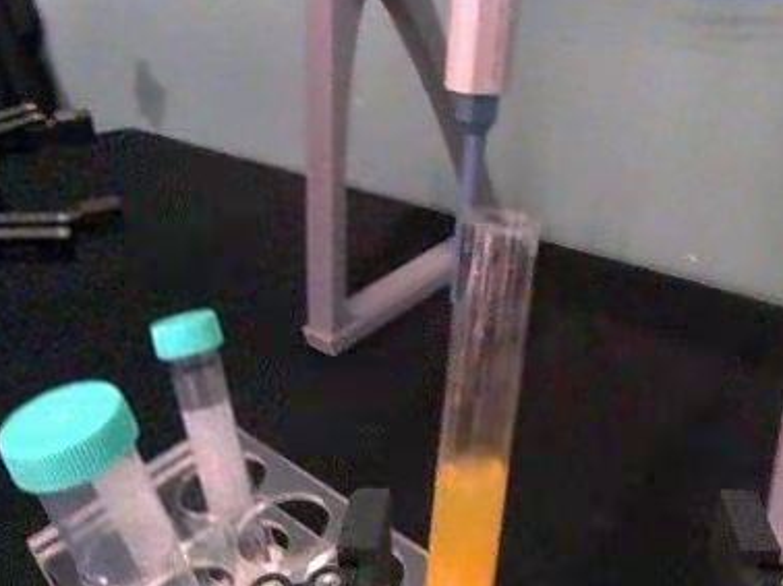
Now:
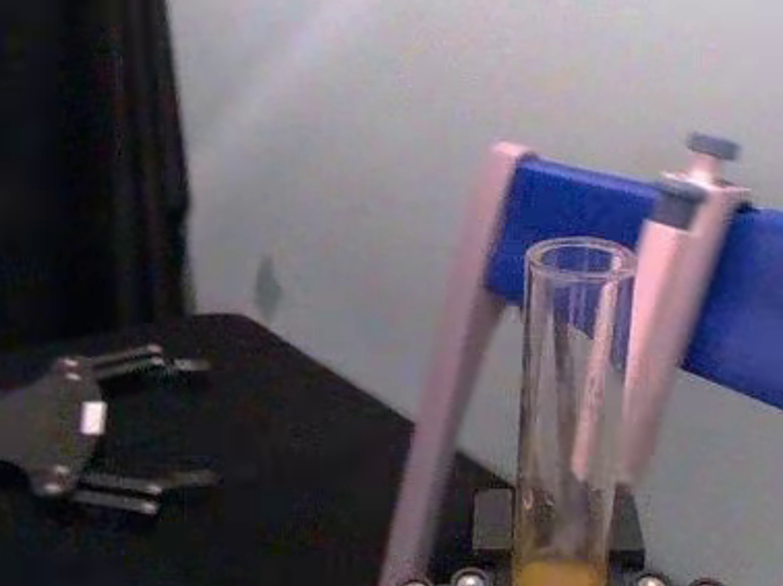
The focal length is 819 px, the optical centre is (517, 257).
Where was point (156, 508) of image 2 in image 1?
[69, 233]
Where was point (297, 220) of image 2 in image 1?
[155, 9]
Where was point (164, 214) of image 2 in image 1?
[17, 35]
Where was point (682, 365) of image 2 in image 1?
out of view
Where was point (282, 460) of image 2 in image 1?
[198, 230]
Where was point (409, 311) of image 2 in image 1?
[289, 69]
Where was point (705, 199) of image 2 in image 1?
out of view
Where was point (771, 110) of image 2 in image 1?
out of view
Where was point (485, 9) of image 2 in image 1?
out of view
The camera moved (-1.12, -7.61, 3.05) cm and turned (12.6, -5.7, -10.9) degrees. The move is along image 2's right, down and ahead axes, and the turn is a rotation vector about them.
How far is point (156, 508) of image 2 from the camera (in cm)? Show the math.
Same point in image 1: (69, 233)
Lens distortion: small
Corrected for the turn = (69, 233) rotated by (-12.6, 5.7, 10.9) degrees = (162, 337)
Disparity in y = 337 - 508 = -171 px
Pixels from centre = 337 - 257 = 80 px
Depth = (focal length * move down - pixels from centre * move ahead) / disparity = (819 * (-7.61) - 80 * 3.05) / (-171) = (-6232.59 - 244) / (-171) = -6476.59 / (-171) = 37.9 cm
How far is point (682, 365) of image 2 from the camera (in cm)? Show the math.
Same point in image 1: out of view, so can't triangulate
Estimated depth: about 31.9 cm
